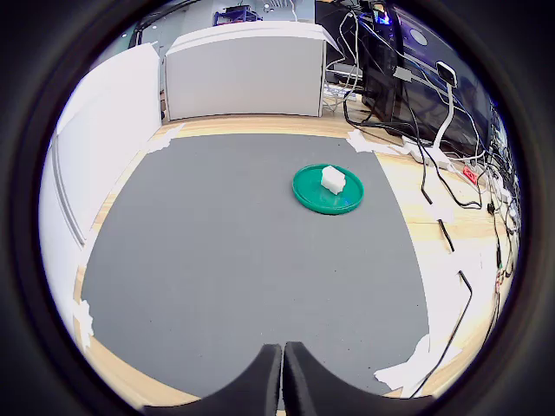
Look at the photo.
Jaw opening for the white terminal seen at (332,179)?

Approx. 1.2 inches.

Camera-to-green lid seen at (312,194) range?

Approx. 11.0 inches.

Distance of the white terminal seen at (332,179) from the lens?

Approx. 10.8 inches.

